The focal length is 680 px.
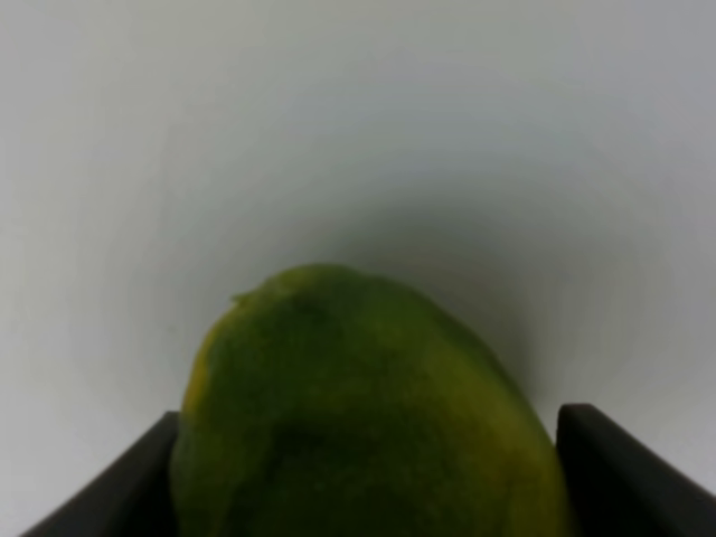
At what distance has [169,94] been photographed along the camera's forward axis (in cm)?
13.2

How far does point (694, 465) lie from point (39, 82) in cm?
12.8

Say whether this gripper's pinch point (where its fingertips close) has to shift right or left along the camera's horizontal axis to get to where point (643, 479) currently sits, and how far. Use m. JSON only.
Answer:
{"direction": "right", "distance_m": 0.038}

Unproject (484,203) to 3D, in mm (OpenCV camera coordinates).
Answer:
(26, -14, 140)

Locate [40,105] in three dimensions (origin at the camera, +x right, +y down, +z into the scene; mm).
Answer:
(-61, -31, 132)

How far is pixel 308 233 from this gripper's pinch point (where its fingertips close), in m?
0.045

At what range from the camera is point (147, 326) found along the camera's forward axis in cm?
14.5

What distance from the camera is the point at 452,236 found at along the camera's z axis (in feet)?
0.466

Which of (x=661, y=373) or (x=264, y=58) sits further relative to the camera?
(x=661, y=373)

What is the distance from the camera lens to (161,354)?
147 millimetres

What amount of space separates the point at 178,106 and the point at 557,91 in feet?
0.242

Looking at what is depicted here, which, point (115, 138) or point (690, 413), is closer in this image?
point (115, 138)

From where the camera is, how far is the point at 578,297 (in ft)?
0.482

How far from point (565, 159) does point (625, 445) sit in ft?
0.193

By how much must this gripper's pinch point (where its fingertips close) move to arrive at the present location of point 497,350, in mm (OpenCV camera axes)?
(27, -12, 29)

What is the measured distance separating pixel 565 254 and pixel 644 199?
0.063ft

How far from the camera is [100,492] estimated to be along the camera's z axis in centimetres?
9.6

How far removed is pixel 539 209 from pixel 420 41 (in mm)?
42

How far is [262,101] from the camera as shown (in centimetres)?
13.3

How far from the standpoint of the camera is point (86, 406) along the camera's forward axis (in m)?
0.150

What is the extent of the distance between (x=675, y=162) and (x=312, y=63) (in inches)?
2.97

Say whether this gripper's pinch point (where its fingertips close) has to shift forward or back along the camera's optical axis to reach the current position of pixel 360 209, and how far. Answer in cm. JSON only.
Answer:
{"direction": "forward", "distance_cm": 2.0}

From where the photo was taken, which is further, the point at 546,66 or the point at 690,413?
the point at 690,413

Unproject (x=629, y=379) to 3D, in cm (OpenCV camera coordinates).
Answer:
(6.0, 2.4, 15.3)

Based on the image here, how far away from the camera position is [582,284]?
0.146 meters
